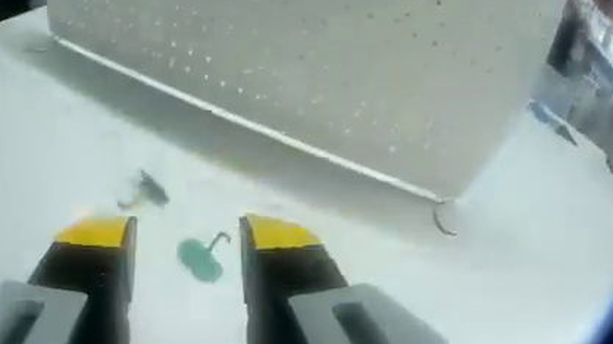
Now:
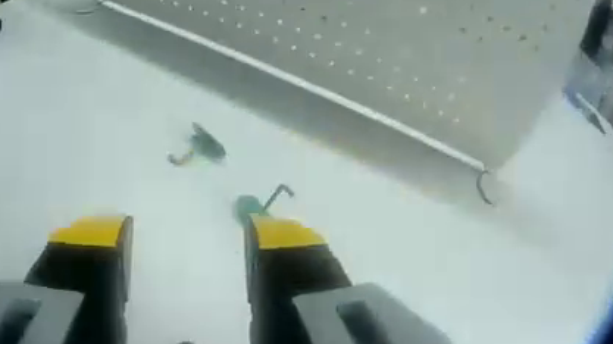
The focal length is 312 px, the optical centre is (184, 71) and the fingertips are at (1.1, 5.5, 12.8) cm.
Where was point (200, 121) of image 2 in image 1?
[146, 166]
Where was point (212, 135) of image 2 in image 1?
[157, 180]
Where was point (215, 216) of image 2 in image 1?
[160, 260]
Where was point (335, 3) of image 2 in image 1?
[285, 43]
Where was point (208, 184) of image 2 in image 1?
[152, 229]
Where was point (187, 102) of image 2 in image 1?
[134, 146]
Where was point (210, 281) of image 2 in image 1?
[157, 323]
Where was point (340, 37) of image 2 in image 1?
[290, 77]
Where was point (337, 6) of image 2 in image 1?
[286, 46]
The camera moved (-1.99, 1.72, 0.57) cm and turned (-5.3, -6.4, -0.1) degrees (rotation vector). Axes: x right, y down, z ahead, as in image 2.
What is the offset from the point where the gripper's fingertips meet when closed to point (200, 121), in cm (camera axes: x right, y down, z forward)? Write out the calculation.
Match in image 1: (146, 166)
Lens distortion: small
With the camera's turn undone = (146, 166) rotated by (5.3, 6.4, 0.1) degrees = (181, 135)
Shift in x = 181 - 200 = -19 px
Pixels from centre = 181 - 184 = -3 px
Depth = (focal length · move right - pixels from centre · move ahead) / shift = (312 · (-1.99) - (-3) · 0.57) / (-19) = (-620.88 - (-1.71)) / (-19) = -619.17 / (-19) = 32.6 cm
Right of the camera = (x - centre x) · depth / focal length = (200 - 184) · 32.6 / 312 = 1.7 cm
Down from the camera = (y - centre y) · depth / focal length = (121 - 71) · 32.6 / 312 = 5.2 cm
From the fingertips = (right, down, depth) - fingertips = (1.7, 5.2, 32.6) - (1.1, 5.5, 12.8) = (0.6, -0.3, 19.8) cm
Between the fingers? no
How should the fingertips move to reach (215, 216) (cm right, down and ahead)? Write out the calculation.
Match in image 1: (160, 260)
Lens distortion: too large to triangulate
Estimated depth ≈ 23.4 cm
Right of the camera ≈ 2.5 cm
Down from the camera ≈ 11.9 cm
From the fingertips = (right, down, depth) - fingertips = (2.5, 11.9, 23.4) - (1.1, 5.5, 12.8) = (1.4, 6.4, 10.6) cm
Between the fingers? no
